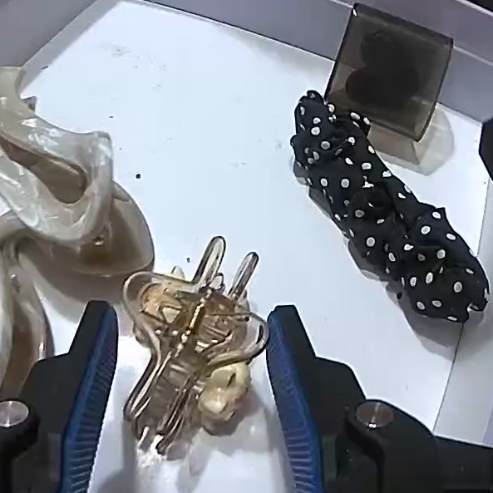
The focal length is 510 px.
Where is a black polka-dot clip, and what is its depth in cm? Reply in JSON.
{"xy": [407, 239], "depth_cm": 14.9}
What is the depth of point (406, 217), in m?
0.153
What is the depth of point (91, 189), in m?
0.135
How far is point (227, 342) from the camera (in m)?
0.116
